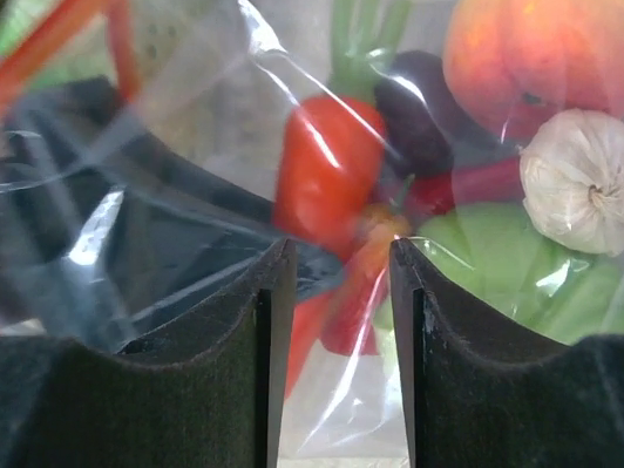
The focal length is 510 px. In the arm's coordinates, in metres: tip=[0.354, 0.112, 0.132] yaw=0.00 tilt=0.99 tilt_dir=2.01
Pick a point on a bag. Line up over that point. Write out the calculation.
Bag: pixel (446, 142)
Spot straight below the gripper: (441, 224)
Gap right in the picture ≈ -0.002 m
Gap up in the picture ≈ 0.035 m
Picture right, in the arm's axes = (cos(yaw), sin(yaw)) = (cos(0.00), sin(0.00)) = (1.000, 0.000)
Picture up, in the arm's axes = (-sin(yaw), cos(yaw)) = (0.000, 1.000)
Move = gap right × picture right + gap up × picture up = -0.002 × (1.000, 0.000) + 0.035 × (0.000, 1.000) = (-0.002, 0.035) m
New position = tip + move = (0.354, 0.112) + (-0.002, 0.035) = (0.352, 0.147) m
Length of the move = √((-0.002)² + 0.035²) = 0.035 m
Lined up before the move (within 0.02 m)? 0.035 ≥ 0.02, so no
